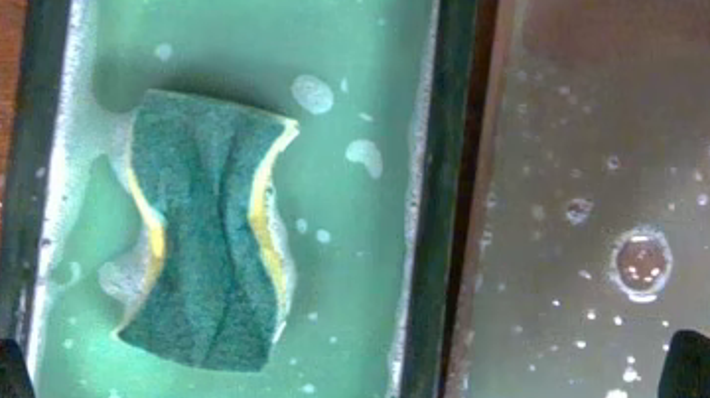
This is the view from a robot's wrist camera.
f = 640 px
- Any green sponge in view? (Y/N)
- Y
